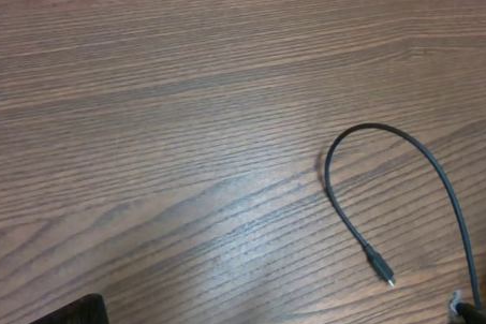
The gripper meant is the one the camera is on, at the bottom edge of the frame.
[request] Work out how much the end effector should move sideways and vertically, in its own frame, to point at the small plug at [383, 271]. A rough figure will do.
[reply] right 9 centimetres and down 12 centimetres
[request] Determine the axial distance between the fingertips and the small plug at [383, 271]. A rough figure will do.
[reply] 17 centimetres
